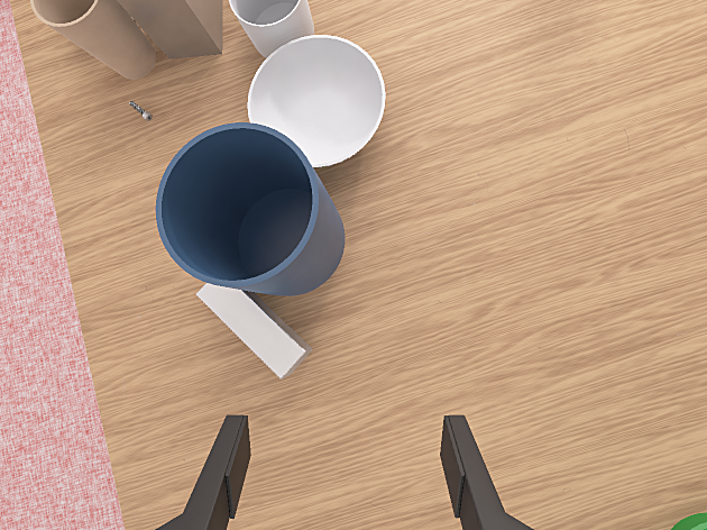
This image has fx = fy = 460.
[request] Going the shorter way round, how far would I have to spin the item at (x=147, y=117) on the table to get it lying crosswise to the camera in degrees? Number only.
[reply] 39
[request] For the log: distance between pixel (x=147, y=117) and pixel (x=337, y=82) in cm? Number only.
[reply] 22
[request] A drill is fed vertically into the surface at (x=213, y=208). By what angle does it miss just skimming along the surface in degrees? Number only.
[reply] 1
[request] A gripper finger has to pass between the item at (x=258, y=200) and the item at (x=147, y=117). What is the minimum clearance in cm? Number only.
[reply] 16
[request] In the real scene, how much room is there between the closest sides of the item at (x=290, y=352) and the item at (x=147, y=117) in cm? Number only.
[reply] 20
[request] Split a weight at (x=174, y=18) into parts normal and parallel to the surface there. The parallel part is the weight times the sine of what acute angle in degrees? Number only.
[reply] 90
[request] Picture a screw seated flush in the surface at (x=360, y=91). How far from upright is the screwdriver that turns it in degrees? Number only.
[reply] 38
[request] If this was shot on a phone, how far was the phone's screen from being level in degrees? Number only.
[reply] 10
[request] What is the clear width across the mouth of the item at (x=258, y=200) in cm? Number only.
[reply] 12
